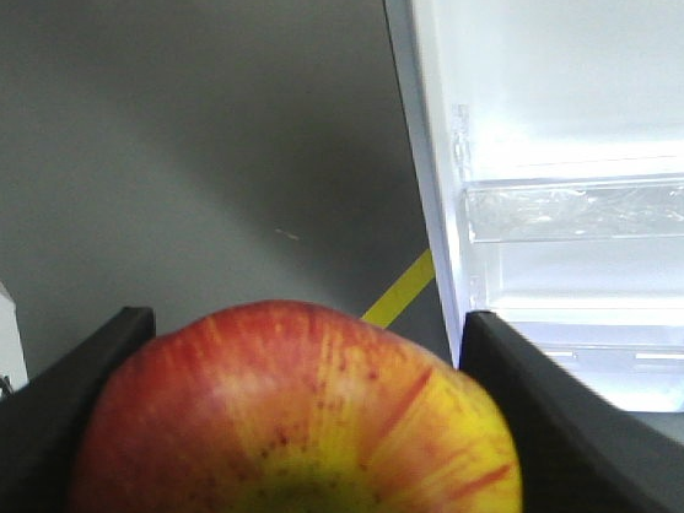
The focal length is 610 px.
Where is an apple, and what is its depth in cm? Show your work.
Position in the image: (286, 408)
Edges: (95, 408), (496, 408)
Size in the image = 496 - 95 = 401 px
Physical size: about 5.5 cm
Distance from the camera = focal length * physical size / size in the image = 610 * 5.5 / 401 = 8.4 cm
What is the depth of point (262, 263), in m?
1.375
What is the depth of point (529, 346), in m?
0.101
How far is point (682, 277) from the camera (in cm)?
56.9
